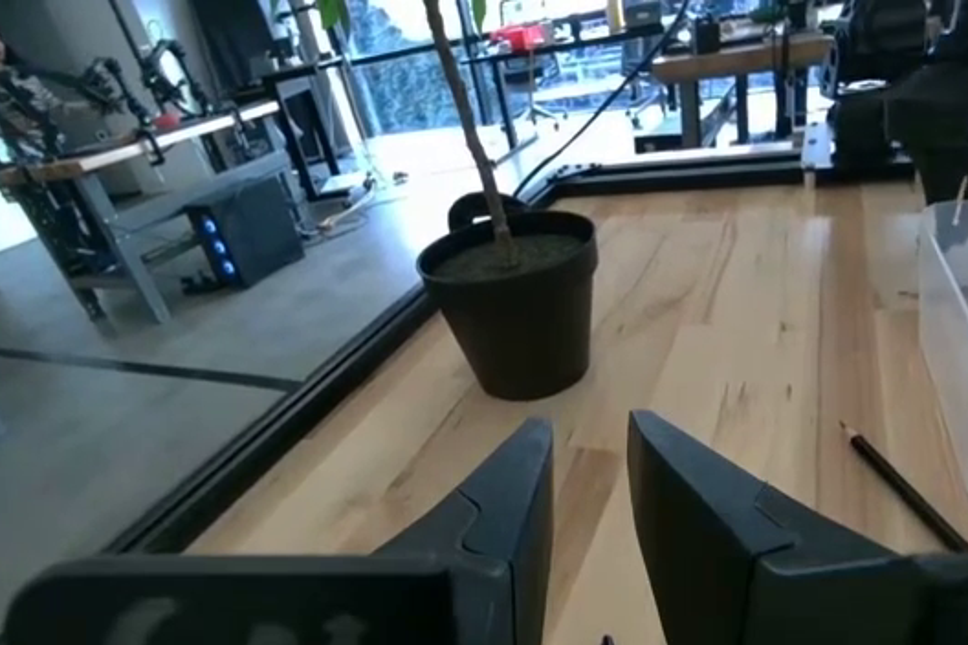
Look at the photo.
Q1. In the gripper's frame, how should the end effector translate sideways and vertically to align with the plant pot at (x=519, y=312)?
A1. Left 18 mm / down 54 mm.

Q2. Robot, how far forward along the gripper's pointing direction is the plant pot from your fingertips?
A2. ~245 mm.

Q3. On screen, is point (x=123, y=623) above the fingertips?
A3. No.

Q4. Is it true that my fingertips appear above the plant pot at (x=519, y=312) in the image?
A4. No.

